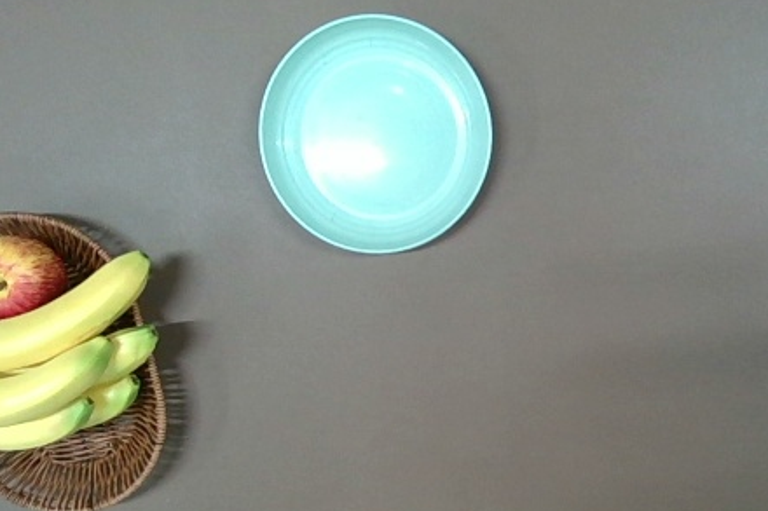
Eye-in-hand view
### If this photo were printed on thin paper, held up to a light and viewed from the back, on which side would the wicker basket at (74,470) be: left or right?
right

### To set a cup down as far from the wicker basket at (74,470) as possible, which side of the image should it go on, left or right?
right

